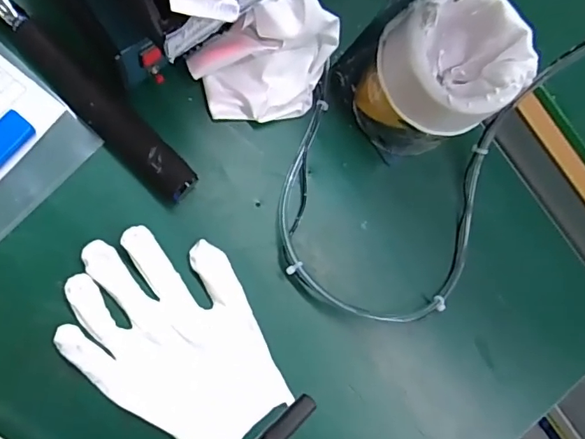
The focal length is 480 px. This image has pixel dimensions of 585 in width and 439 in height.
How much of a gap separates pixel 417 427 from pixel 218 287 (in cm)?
19.4

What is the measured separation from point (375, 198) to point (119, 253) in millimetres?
206

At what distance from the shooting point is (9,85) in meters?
0.340

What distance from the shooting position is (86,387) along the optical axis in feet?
1.033

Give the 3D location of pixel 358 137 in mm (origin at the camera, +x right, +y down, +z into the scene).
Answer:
(52, -65, 409)

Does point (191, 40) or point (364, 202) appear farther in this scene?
point (364, 202)

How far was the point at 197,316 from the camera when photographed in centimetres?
34.3

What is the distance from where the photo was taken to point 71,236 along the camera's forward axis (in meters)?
0.325

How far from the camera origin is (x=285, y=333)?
0.374 metres

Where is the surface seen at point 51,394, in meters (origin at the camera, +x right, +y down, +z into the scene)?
(-0.168, 0.122, 0.315)

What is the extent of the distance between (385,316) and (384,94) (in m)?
0.166

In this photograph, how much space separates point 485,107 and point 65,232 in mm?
291

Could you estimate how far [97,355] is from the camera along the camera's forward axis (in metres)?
0.317

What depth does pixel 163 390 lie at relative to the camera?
1.073 feet

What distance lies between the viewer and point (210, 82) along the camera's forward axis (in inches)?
14.62

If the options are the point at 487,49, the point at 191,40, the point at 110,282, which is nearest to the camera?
the point at 191,40

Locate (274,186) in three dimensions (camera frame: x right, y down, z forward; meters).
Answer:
(-0.015, -0.025, 0.384)

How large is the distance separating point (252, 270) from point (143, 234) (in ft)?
0.288

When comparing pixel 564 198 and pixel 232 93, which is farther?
pixel 564 198

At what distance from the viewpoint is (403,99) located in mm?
345

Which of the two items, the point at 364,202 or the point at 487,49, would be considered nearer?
the point at 487,49

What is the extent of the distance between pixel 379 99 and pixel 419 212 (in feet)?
0.339

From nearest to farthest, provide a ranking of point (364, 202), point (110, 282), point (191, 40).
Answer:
point (191, 40) < point (110, 282) < point (364, 202)
